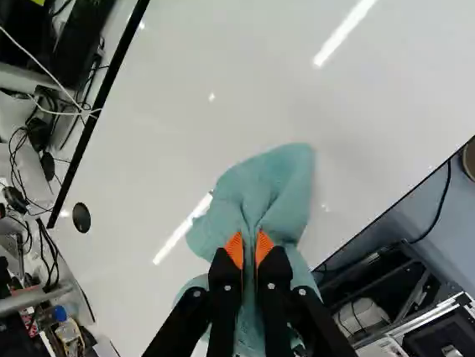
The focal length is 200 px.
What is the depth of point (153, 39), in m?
0.40
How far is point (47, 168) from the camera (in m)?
0.60
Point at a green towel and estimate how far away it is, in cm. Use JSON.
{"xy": [263, 193], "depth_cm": 19.9}
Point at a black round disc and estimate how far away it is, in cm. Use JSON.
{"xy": [80, 212], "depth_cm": 56.2}
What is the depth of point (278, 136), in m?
0.32
